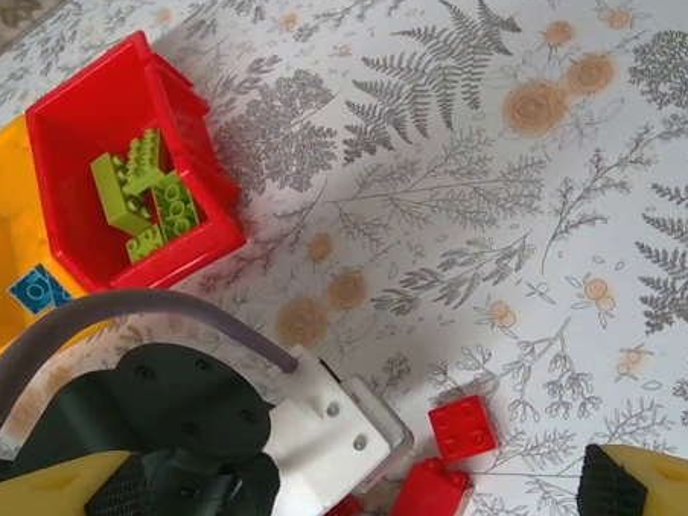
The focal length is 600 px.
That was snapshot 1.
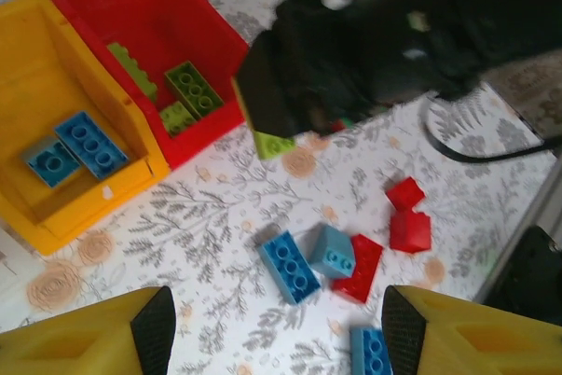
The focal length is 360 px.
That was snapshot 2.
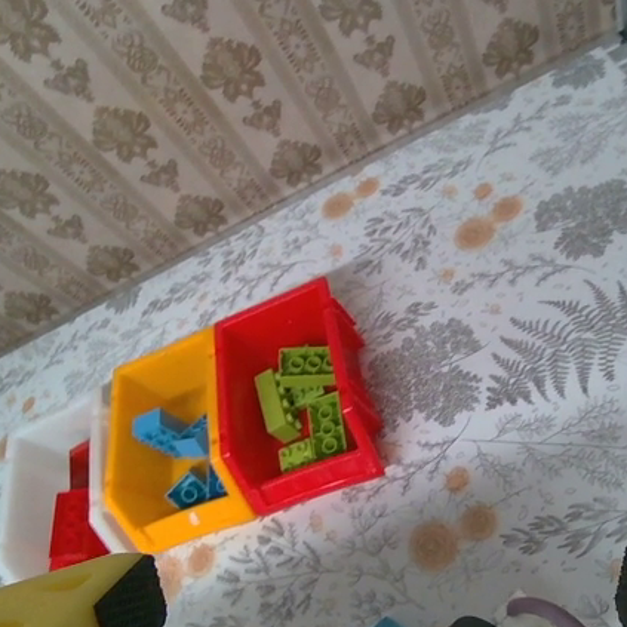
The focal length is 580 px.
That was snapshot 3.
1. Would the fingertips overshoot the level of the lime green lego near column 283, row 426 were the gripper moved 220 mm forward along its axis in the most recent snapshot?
no
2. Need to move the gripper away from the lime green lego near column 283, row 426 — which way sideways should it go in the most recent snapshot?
right
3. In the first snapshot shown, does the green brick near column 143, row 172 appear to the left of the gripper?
yes
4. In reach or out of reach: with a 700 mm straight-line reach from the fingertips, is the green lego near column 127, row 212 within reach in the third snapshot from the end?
yes
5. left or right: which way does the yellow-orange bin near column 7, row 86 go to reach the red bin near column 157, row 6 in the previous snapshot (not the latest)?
right
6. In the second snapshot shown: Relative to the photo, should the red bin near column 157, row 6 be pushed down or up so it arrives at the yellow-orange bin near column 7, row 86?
down
